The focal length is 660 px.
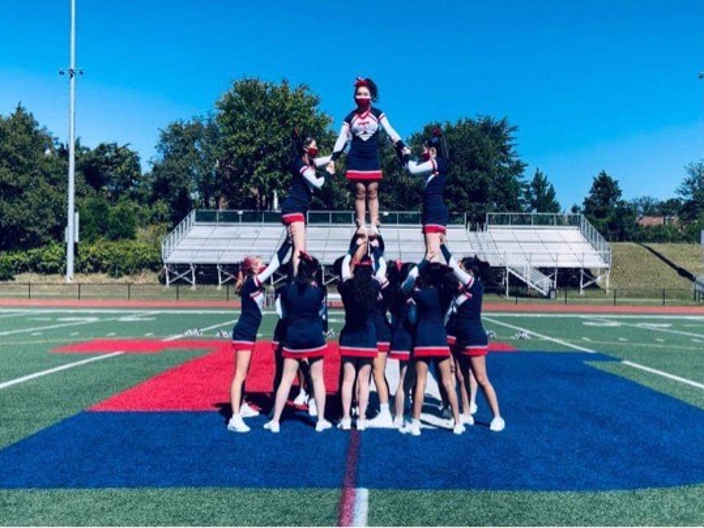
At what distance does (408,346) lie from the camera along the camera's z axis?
26.0 feet

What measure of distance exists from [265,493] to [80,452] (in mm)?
2464

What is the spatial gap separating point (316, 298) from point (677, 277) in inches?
1890

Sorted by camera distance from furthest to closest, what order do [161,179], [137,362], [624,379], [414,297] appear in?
[161,179], [137,362], [624,379], [414,297]

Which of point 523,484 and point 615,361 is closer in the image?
point 523,484

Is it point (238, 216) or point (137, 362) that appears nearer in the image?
point (137, 362)

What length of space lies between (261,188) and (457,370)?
5245 cm

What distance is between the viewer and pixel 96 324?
24229mm

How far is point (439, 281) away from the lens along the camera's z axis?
7669mm

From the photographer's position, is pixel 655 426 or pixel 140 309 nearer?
pixel 655 426

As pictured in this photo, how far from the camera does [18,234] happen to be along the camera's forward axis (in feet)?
168

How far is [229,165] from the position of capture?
62059 millimetres

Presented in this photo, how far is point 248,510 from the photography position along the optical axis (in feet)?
17.2

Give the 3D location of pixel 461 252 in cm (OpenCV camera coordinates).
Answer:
(754, -76, 4471)

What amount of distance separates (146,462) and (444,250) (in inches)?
169

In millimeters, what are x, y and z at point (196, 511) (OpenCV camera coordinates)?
(-1223, 1955, 5252)

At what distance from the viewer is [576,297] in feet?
136

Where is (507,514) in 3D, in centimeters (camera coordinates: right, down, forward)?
(124, 199, 516)

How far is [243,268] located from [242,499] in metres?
3.28

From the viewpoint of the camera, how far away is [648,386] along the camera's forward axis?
1120 cm

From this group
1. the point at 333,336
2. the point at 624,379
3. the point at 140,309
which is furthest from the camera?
the point at 140,309

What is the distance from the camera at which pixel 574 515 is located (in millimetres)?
5137

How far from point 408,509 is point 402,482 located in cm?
67
